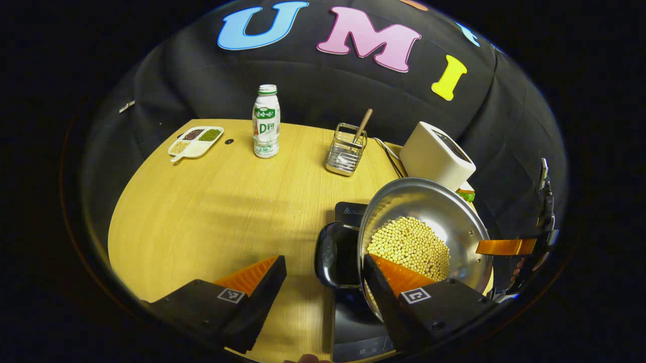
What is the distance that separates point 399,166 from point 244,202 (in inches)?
17.83

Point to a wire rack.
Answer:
(345, 151)

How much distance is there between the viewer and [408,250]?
0.621 feet

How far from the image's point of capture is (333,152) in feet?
1.261

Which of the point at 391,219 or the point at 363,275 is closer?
the point at 363,275

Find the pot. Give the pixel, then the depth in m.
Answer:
(424, 232), 0.217 m

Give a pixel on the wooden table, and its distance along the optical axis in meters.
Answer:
(211, 221), 0.244 meters

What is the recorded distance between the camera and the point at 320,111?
59.7 centimetres

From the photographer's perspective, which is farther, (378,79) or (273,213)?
(378,79)

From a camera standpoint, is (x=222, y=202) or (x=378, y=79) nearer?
(x=222, y=202)

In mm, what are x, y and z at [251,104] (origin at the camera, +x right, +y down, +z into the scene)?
(-285, -352, 540)

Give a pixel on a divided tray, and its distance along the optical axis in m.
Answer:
[196,141], 0.366 m

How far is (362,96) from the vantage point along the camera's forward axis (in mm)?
548

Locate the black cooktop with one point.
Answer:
(354, 328)

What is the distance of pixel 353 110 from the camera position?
0.597m

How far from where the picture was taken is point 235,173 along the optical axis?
0.339m

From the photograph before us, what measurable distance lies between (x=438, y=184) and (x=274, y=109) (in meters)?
0.353

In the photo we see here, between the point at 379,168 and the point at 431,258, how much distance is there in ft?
1.069

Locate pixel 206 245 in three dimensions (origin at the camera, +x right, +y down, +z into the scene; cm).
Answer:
(-20.3, 12.7, 20.8)

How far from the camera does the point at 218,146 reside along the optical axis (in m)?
0.395

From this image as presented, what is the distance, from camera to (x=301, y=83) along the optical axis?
0.498 metres

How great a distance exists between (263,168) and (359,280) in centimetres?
33.9

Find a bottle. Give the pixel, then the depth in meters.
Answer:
(266, 123), 0.316 meters
